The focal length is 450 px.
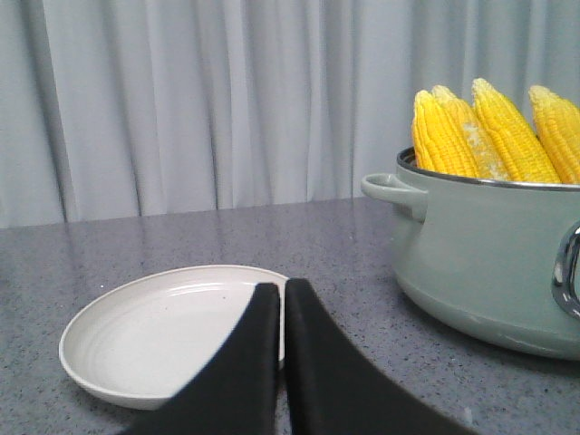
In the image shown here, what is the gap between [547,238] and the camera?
0.947 feet

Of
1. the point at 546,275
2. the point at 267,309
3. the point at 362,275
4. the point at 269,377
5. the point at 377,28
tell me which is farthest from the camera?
the point at 377,28

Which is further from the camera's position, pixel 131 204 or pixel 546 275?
pixel 131 204

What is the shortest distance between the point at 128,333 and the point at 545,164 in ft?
1.331

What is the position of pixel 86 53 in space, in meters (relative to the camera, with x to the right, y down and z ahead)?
(-0.295, -0.223, 0.693)

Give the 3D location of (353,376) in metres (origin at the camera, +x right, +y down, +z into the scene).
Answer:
(0.012, 0.029, 0.074)

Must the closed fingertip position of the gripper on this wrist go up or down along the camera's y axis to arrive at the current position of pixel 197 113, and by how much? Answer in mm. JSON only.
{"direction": "up", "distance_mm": 171}

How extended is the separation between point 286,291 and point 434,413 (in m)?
0.050

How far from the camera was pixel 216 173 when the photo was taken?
782mm

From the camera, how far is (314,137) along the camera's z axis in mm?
767

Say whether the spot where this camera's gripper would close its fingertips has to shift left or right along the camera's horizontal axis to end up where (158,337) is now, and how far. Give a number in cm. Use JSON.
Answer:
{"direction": "left", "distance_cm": 10.1}

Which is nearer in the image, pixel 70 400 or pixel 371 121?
pixel 70 400

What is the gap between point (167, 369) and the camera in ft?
1.097

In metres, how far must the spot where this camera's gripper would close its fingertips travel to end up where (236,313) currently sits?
0.296

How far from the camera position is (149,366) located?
33.9 centimetres

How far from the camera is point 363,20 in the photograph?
2.445 ft

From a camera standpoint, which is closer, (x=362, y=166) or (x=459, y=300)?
(x=459, y=300)

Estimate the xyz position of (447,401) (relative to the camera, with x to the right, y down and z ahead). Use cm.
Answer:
(10.9, 13.2, 29.7)

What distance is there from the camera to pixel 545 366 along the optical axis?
325 mm

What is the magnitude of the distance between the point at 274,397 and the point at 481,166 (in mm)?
398

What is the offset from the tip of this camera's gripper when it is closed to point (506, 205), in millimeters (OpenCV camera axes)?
(148, -26, 179)

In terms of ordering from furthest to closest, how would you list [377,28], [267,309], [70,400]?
[377,28], [70,400], [267,309]

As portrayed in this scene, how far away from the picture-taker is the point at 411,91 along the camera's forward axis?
30.54 inches

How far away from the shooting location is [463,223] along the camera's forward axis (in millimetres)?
322

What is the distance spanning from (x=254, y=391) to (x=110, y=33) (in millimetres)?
750

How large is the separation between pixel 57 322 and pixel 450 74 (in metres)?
0.705

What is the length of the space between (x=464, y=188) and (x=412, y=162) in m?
0.111
